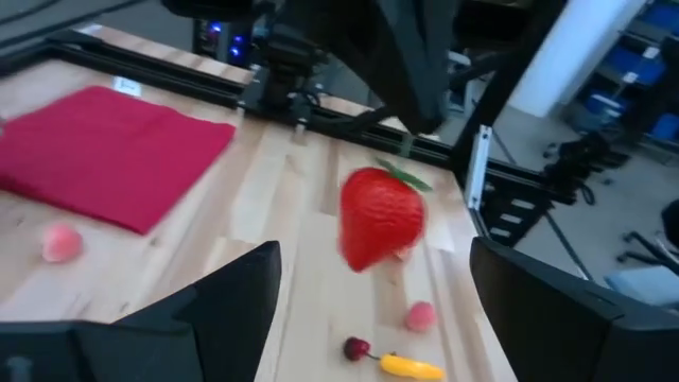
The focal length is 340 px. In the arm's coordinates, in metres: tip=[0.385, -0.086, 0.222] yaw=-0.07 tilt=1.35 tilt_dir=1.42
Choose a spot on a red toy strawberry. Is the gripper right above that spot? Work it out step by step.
Red toy strawberry: at (379, 216)
Going straight down, the gripper lands at: (371, 260)
Gap right in the picture ≈ -0.001 m
Gap up in the picture ≈ 0.009 m
Picture right, in the arm's axes = (cos(yaw), sin(yaw)) = (cos(-0.07), sin(-0.07)) = (0.998, -0.070)
Picture up, in the arm's axes = (-sin(yaw), cos(yaw)) = (0.070, 0.998)
Move = gap right * picture right + gap up * picture up = -0.001 * (0.998, -0.070) + 0.009 * (0.070, 0.998) = (0.000, 0.009) m
Target = tip + move = (0.385, -0.086) + (0.000, 0.009) = (0.385, -0.077) m
Distance to move = sqrt(0.000^2 + 0.009^2) = 0.009 m
Lined up (within 0.02 m)? 0.009 < 0.02, so yes
